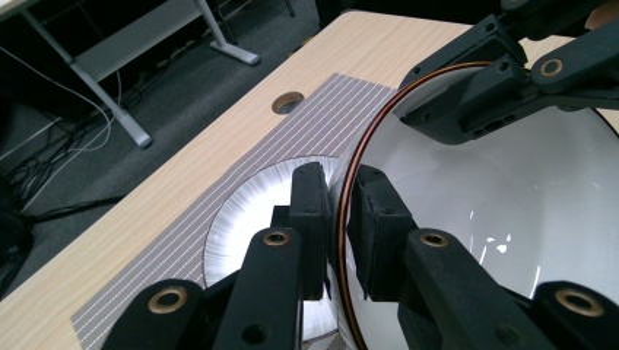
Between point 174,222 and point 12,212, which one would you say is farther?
point 12,212

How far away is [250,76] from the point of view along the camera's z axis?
71.30 inches

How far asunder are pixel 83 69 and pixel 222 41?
81.4 centimetres

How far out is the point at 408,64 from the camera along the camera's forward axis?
0.441 metres

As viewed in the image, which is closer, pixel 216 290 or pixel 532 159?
pixel 216 290

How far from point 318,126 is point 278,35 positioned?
6.012 feet

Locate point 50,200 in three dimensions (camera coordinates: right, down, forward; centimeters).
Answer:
(-130.1, 12.7, 157.6)

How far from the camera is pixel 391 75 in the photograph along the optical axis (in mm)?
436

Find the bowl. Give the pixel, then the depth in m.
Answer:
[504, 212], 0.145 m

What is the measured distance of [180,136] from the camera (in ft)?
5.325

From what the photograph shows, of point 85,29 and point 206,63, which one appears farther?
point 206,63

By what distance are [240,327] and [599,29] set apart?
0.105 metres

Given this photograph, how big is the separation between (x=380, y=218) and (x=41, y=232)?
1.856 metres

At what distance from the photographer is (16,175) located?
178.0 cm

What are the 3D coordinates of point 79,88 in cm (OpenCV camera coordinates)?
(-124.8, -47.3, 170.4)

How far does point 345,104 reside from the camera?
16.67 inches

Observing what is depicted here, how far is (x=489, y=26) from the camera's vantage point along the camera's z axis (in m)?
0.099

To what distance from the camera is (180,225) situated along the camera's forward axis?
14.61 inches
